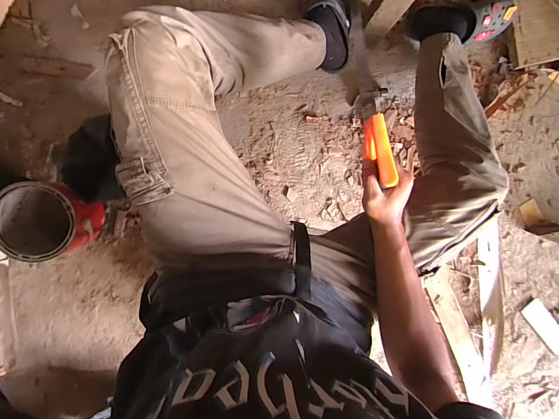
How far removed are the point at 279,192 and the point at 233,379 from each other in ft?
1.94

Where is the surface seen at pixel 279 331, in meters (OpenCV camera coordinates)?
(0.001, 0.123, 0.320)

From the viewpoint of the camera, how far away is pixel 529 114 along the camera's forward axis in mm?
858

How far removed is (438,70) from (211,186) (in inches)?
21.23

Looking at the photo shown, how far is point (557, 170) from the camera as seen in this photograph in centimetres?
86.7

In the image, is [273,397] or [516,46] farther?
[516,46]

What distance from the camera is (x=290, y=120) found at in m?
0.81

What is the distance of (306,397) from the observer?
10.48 inches

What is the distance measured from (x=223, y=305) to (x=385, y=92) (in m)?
0.67

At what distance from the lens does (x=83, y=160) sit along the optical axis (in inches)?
25.81

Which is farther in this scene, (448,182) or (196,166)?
(448,182)

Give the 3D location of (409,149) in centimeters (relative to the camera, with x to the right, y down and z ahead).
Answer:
(34.2, -15.6, 81.8)

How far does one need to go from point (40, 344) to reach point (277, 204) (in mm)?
650

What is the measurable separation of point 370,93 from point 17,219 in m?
0.84

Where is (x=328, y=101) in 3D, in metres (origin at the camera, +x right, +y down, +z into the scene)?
(0.128, -0.278, 0.811)

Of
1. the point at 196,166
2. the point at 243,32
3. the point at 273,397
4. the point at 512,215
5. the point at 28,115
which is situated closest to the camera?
the point at 273,397

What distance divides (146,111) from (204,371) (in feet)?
1.08

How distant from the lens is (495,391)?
897 millimetres

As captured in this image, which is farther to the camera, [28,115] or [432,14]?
[432,14]

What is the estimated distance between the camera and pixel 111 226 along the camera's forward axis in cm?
78.1

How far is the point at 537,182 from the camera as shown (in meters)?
0.88

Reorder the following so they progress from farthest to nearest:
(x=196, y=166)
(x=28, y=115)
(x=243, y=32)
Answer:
(x=28, y=115) > (x=243, y=32) > (x=196, y=166)

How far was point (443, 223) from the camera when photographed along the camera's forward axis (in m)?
0.52
